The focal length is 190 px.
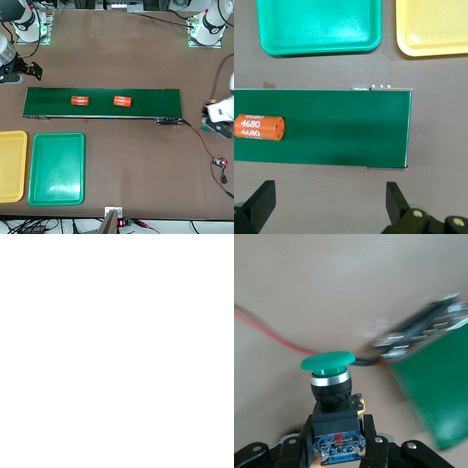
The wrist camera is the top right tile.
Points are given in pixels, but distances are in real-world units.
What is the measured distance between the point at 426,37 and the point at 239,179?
0.556m

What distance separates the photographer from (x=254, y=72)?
0.426 meters

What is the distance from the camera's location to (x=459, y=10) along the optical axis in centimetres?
38.6

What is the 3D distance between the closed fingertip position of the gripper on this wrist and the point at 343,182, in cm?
31.3

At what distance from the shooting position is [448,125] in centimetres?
42.7

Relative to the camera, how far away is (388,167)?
37.4 cm

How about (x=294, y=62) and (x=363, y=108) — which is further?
(x=294, y=62)

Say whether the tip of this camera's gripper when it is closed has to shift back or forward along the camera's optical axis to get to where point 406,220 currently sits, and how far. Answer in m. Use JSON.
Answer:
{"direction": "back", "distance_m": 0.062}

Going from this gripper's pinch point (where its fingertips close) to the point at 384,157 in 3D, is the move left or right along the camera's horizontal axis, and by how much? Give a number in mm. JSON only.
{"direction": "right", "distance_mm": 82}

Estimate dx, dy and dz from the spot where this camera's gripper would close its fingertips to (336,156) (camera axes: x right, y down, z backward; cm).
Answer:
(-1.3, 1.8, -21.0)

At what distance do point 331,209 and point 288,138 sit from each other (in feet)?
0.759

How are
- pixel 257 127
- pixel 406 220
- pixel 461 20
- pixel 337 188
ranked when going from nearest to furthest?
pixel 406 220 < pixel 257 127 < pixel 461 20 < pixel 337 188

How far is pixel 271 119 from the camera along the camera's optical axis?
13.52 inches

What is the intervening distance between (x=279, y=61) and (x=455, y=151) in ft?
1.479

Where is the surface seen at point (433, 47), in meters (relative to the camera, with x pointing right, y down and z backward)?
(0.167, -0.142, -0.387)

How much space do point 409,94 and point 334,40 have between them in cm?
19.5

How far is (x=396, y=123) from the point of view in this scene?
1.184 ft

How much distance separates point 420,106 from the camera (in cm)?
42.3

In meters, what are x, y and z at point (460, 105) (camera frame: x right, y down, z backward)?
(0.241, -0.025, -0.419)

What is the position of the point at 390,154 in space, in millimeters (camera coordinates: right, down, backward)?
(76, 73, -370)

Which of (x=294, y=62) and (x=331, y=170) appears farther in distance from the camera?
(x=331, y=170)

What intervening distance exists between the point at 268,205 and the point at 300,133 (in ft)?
0.791

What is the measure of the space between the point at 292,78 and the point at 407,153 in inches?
11.65

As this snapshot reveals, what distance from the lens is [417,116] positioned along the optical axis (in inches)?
16.80

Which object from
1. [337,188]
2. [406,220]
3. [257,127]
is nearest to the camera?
[406,220]

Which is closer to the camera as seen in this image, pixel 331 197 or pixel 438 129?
pixel 438 129

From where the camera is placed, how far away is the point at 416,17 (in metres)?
0.391
